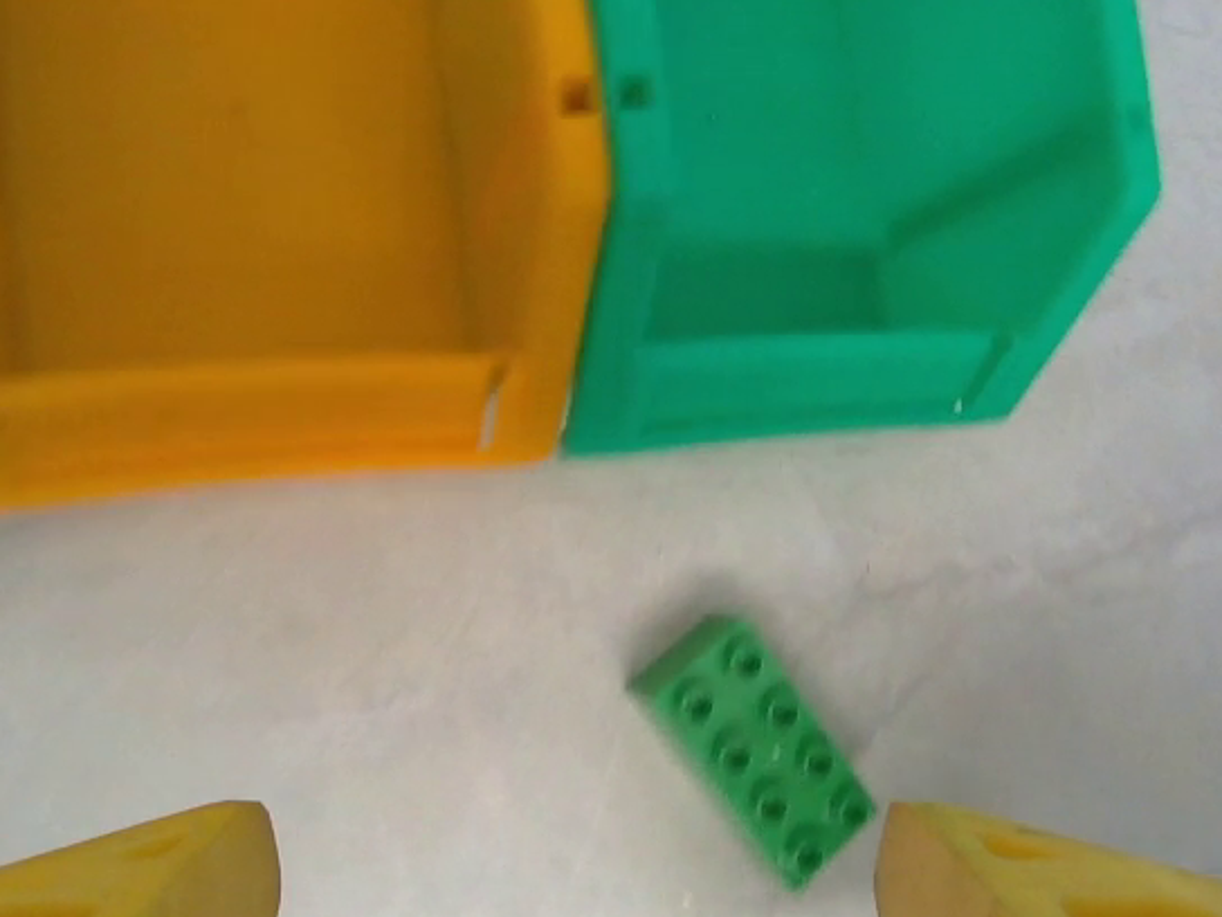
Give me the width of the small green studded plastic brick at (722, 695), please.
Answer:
The breadth of the small green studded plastic brick at (722, 695) is about 29 mm.
